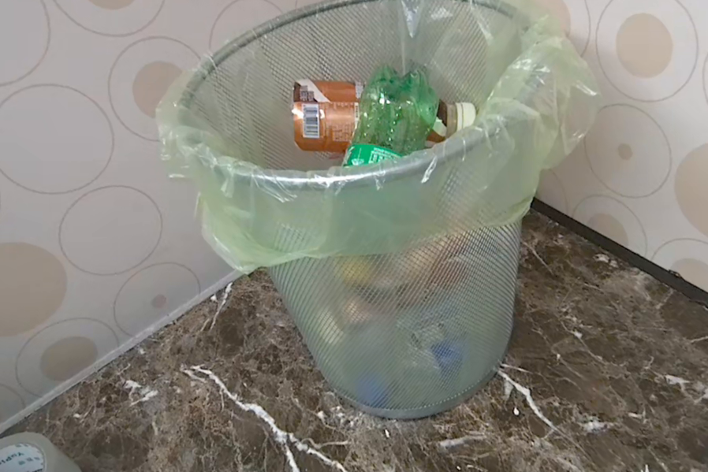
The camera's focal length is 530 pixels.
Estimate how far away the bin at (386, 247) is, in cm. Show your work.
True span ≈ 25.3 cm
Edge pixels: (270, 275), (578, 56)
Span in the image = √((578 − 270)² + (275 − 56)²) = 378 px
Depth = focal length × true span / span in the image = 530 × 25.3 / 378 = 35.5 cm
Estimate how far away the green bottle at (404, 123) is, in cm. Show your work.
True span ≈ 6.5 cm
Edge pixels: (357, 111), (431, 130)
Span in the image = √((431 − 357)² + (130 − 111)²) = 76 px
Depth = focal length × true span / span in the image = 530 × 6.5 / 76 = 45.3 cm
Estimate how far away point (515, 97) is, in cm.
31.4
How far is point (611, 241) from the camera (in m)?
0.632
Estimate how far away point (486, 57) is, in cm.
44.2
